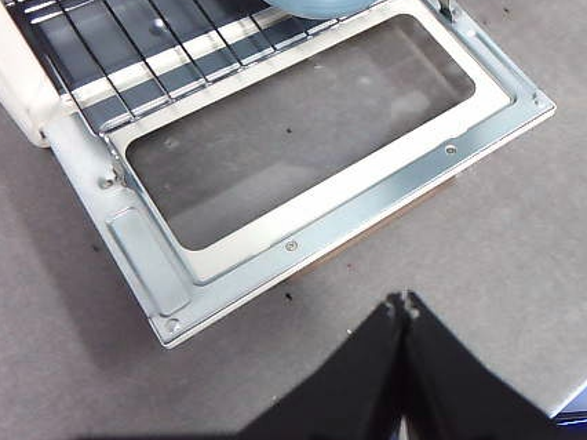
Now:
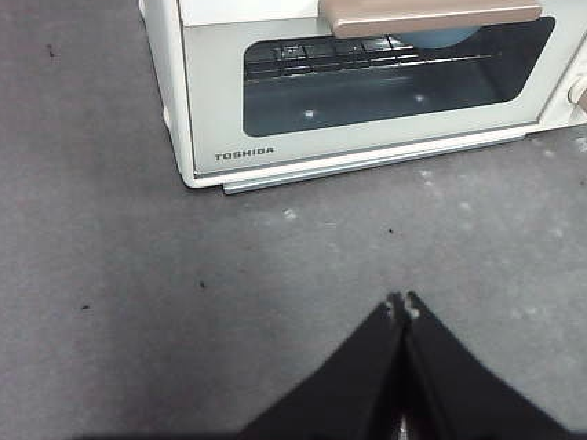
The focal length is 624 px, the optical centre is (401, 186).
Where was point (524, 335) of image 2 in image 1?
[454, 200]
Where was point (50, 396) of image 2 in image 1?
out of view
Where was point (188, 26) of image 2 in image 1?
out of view
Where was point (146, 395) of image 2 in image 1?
[68, 378]
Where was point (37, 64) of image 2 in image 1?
out of view
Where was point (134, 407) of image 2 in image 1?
[59, 394]
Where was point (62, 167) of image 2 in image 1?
out of view
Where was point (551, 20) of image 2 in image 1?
out of view
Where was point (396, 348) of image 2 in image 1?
on the gripper
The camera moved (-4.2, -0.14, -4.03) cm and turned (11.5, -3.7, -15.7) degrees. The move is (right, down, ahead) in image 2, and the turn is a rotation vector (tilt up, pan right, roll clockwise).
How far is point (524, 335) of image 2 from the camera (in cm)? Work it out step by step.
Same point in image 1: (454, 200)
Lens distortion: small
Corrected for the turn = (454, 200) rotated by (-11.5, 3.7, 15.7) degrees = (473, 347)
Disparity in x = 473 - 524 = -51 px
Pixels from centre = 473 - 401 = 72 px
Depth = (focal length × move right - pixels from centre × move ahead) / disparity = (624 × (-4.2) - 72 × (-4.03)) / (-51) = (-2620.8 - (-290.16)) / (-51) = -2330.64 / (-51) = 45.7 cm
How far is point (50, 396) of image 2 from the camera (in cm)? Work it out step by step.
Same point in image 1: out of view, so can't triangulate
Estimated depth ≈ 37.3 cm
